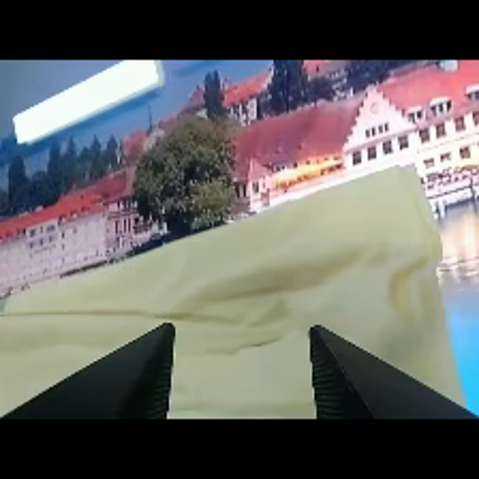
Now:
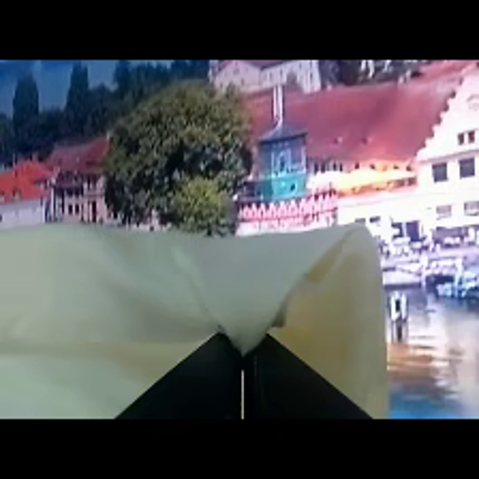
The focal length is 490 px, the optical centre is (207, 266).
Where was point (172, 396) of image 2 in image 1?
on the gripper
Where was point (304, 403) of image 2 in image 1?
on the gripper
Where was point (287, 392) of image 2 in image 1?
on the gripper
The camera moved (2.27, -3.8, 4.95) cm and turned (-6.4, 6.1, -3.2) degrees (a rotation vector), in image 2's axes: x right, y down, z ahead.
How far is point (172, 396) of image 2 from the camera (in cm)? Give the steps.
Match in image 1: it moves with the camera, so can't triangulate
Estimated depth ~ 10.8 cm
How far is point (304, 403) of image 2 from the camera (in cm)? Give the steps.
Match in image 1: it moves with the camera, so can't triangulate
Estimated depth ~ 10.7 cm
